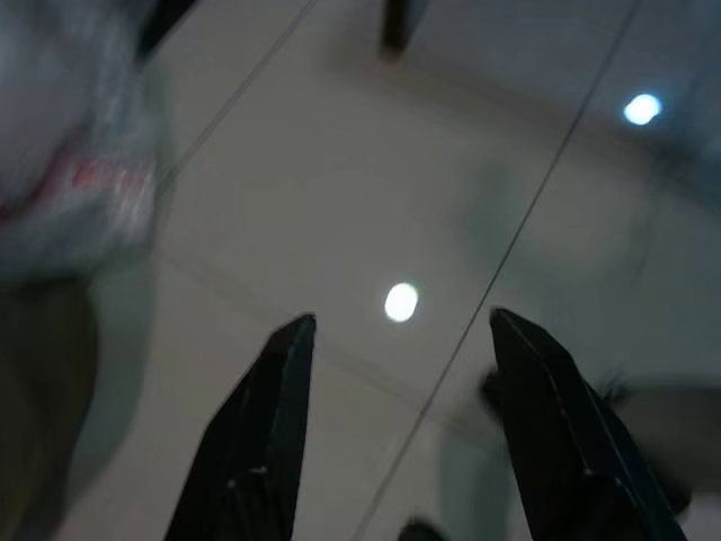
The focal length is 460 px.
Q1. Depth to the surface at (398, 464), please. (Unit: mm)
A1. 688 millimetres

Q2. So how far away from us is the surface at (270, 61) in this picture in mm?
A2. 891 millimetres

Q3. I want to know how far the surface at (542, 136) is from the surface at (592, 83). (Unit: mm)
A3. 163 millimetres

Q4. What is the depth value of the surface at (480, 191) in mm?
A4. 851 millimetres

